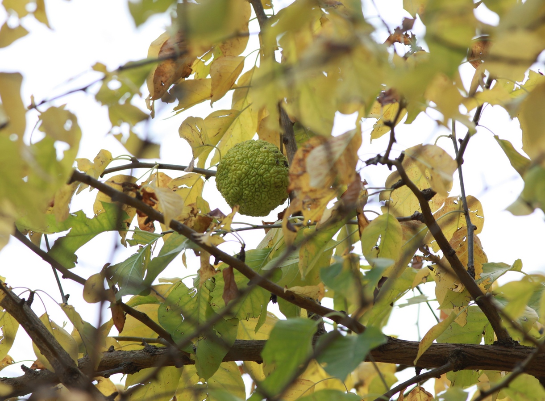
[request] closer one? the thin twig seen at (455, 260) / the bare branch seen at (158, 166)
[reply] For the thin twig seen at (455, 260) versus the bare branch seen at (158, 166), closer to the camera is the thin twig.
[request] How much jaw opening does the green fruit seen at (253, 177) require? Roughly is fine.
[reply] In reality, the green fruit seen at (253, 177) is 11 centimetres wide.
[request] I'm curious how long the thin twig seen at (455, 260) is. Roughly is fine.
[reply] In real life, the thin twig seen at (455, 260) is about 28 centimetres long.
